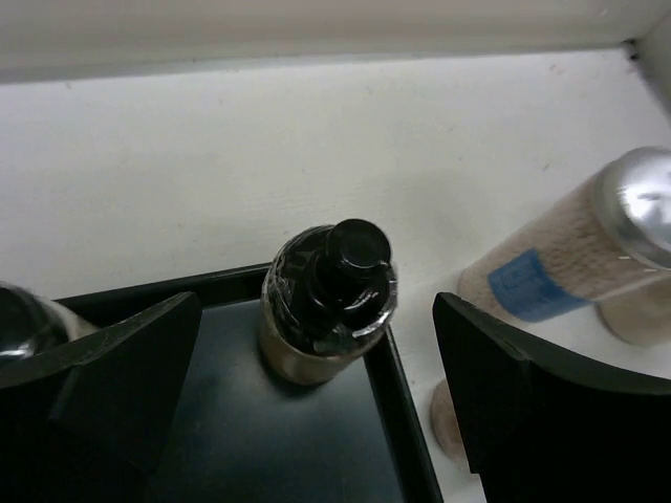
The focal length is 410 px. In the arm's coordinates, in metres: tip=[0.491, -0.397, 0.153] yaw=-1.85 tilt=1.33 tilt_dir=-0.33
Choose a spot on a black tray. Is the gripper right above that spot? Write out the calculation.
Black tray: pixel (255, 437)
Going straight down, the gripper lands at: (305, 318)
Error right in the image ≈ -0.012 m
Error up in the image ≈ -0.042 m
Image right, in the arm's axes = (cos(yaw), sin(yaw)) = (cos(-1.85), sin(-1.85)) = (-0.276, -0.961)
Image up, in the arm's axes = (-sin(yaw), cos(yaw)) = (0.961, -0.276)
Move = error right · image right + error up · image up = -0.012 · (-0.276, -0.961) + (-0.042) · (0.961, -0.276) = (-0.037, 0.023) m
New position = tip + move = (0.491, -0.397) + (-0.037, 0.023) = (0.454, -0.374) m
Length of the move = √((-0.037)² + 0.023²) = 0.044 m
Lined up (within 0.02 m)? 0.044 ≥ 0.02, so no
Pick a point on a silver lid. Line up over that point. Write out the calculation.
Silver lid: pixel (632, 188)
Going straight down, the gripper lands at: (305, 318)
Error right in the image ≈ 0.136 m
Error up in the image ≈ 0.054 m
Image right, in the arm's axes = (cos(yaw), sin(yaw)) = (cos(-1.85), sin(-1.85)) = (-0.276, -0.961)
Image up, in the arm's axes = (-sin(yaw), cos(yaw)) = (0.961, -0.276)
Move = error right · image right + error up · image up = 0.136 · (-0.276, -0.961) + 0.054 · (0.961, -0.276) = (0.014, -0.146) m
New position = tip + move = (0.491, -0.397) + (0.014, -0.146) = (0.505, -0.543) m
Length of the move = √(0.014² + (-0.146)²) = 0.147 m
Already lined up (within 0.02 m)? 0.147 ≥ 0.02, so no
